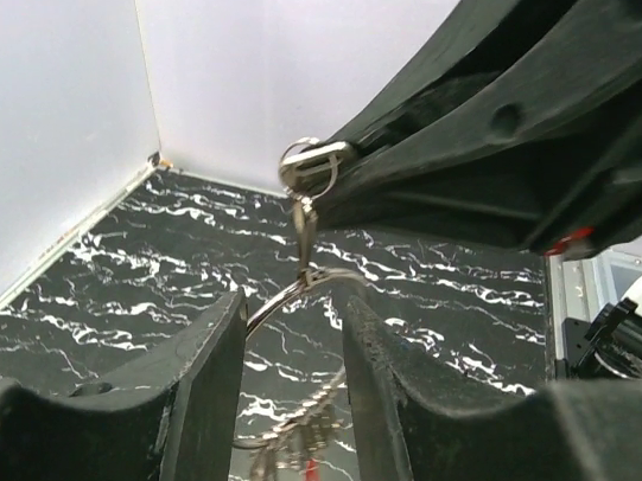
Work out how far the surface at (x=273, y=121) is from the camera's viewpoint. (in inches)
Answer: 31.8 inches
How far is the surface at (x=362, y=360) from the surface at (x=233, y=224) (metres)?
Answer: 0.689 metres
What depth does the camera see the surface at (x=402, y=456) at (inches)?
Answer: 2.6 inches
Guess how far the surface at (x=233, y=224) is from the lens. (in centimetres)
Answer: 77.2 centimetres
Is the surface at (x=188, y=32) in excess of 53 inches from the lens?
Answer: Nope
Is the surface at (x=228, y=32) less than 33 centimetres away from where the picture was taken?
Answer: Nope
